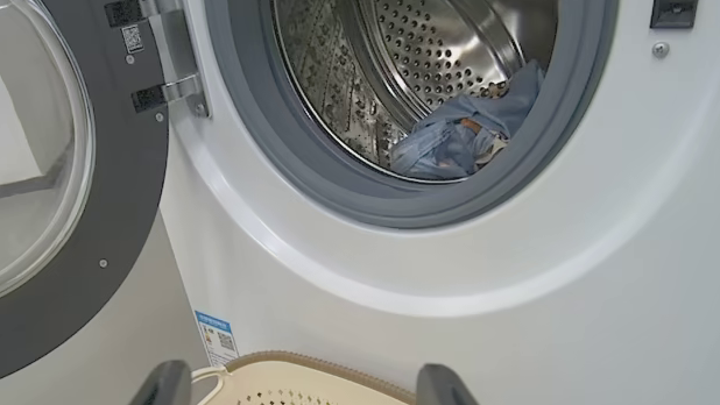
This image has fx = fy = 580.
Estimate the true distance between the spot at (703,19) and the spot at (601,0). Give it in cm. 5.1 cm
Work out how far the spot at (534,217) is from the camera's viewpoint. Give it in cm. 42.1 cm
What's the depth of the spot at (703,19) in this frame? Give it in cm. 32.7 cm
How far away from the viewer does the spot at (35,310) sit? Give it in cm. 45.6 cm
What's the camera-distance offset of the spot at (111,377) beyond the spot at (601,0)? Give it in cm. 42.1 cm
